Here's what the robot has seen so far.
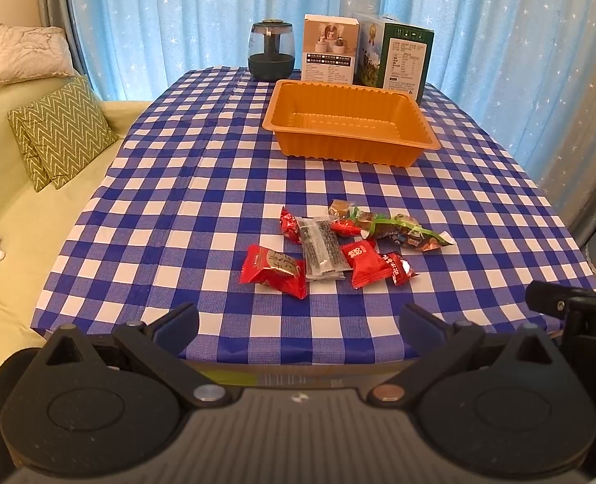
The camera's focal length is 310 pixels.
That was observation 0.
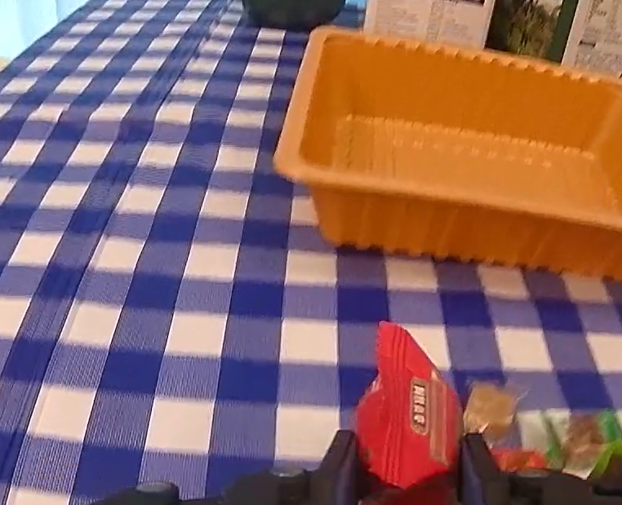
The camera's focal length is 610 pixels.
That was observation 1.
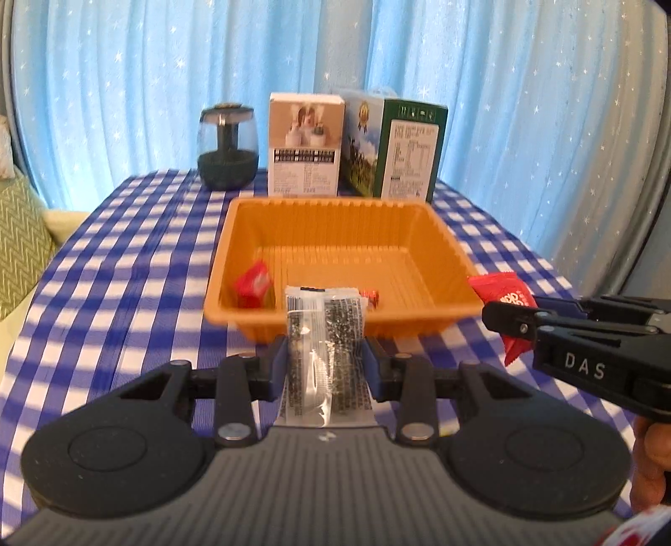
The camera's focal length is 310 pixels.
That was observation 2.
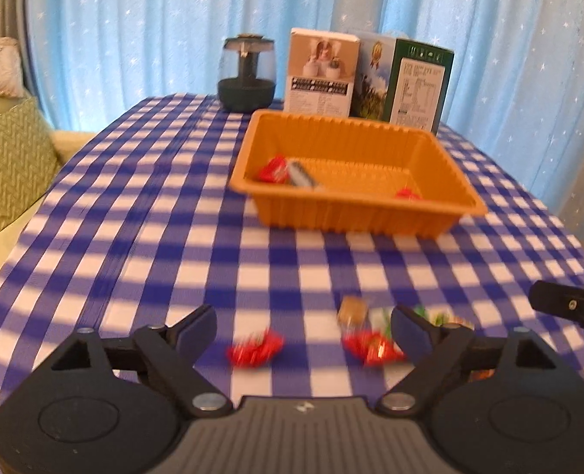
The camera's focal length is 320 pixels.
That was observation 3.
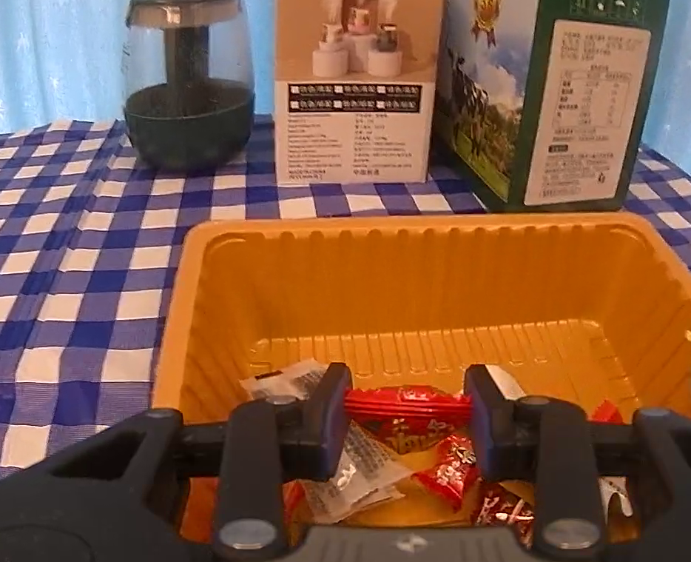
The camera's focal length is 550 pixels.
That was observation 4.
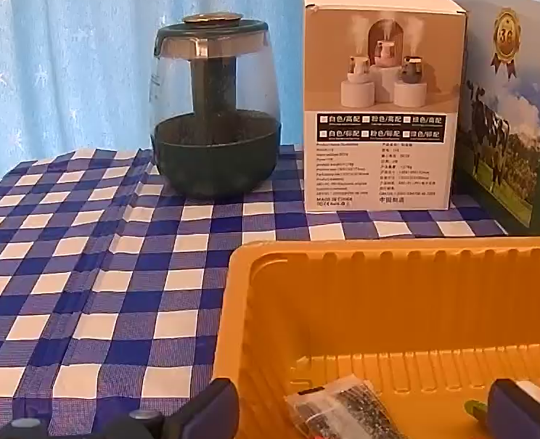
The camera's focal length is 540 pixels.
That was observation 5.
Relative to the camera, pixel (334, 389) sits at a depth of 0.268 m.
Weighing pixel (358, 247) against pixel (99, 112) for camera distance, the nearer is pixel (358, 247).
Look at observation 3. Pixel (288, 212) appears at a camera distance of 0.332 m.
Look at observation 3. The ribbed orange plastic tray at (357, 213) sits 0.326 m from the camera.
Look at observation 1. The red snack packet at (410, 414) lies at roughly 0.137 m from the camera.
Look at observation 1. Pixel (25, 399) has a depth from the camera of 0.259 m.
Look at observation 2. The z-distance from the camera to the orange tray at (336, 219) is 0.417 m.
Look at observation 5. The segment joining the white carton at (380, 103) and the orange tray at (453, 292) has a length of 0.203 m.
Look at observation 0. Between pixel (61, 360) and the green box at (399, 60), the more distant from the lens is the green box at (399, 60).
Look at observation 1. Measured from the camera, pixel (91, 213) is 0.369 m away.
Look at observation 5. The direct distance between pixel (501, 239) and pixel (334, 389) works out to 0.130 m.
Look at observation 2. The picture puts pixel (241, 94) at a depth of 0.740 m.
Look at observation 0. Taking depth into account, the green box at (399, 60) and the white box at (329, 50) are 0.176 m apart.
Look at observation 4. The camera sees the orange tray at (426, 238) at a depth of 0.298 m.
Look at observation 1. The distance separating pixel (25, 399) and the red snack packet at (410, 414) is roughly 0.203 m.
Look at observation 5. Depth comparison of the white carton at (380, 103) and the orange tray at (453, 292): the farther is the white carton.
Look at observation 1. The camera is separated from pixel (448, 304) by 0.329 m.
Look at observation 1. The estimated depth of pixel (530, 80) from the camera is 0.453 m.
